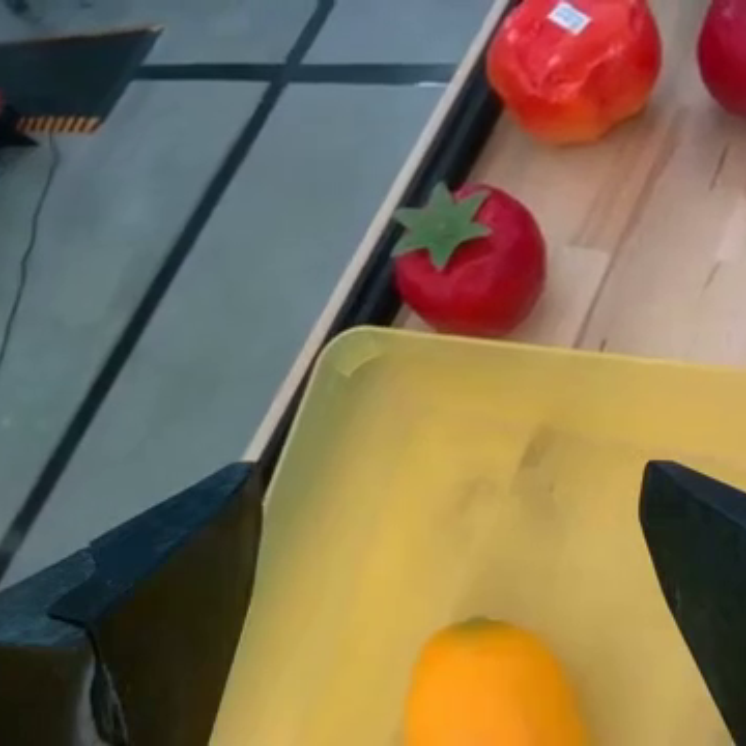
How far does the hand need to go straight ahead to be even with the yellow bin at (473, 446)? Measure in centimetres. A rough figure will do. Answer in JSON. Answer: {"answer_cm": 18}
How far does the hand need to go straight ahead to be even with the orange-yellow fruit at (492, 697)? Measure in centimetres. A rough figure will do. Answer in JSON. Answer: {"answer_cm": 7}
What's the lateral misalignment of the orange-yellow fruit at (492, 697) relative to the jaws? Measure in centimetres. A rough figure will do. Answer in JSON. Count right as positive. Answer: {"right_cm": 2}
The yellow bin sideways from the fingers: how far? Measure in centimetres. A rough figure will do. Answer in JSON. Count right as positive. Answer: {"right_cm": 3}
